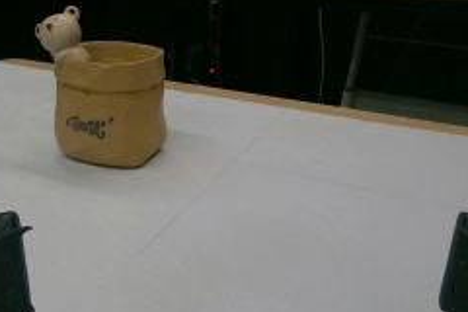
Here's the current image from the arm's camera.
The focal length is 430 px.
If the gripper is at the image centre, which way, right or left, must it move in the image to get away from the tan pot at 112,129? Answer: Right
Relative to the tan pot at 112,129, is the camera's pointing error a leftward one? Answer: No
